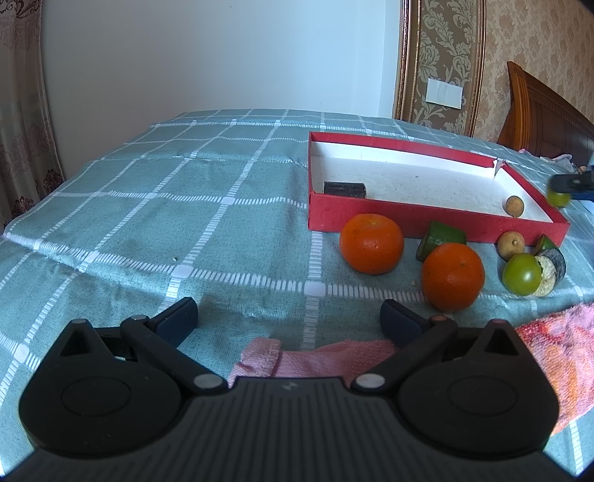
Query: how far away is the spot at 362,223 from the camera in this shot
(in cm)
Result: The spot at 362,223 lies at roughly 17.7 cm from the camera.
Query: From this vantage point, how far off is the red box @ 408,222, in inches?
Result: Relative to the camera, the red box @ 408,222 sits at a depth of 8.0 in.
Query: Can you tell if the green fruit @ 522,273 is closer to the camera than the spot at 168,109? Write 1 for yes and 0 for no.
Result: 1
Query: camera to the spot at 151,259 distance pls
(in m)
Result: The spot at 151,259 appears at a camera distance of 0.185 m.
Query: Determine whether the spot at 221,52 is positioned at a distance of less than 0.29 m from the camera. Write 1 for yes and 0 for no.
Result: 0
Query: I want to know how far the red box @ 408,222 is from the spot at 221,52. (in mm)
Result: The distance separating the red box @ 408,222 and the spot at 221,52 is roughly 799 mm.
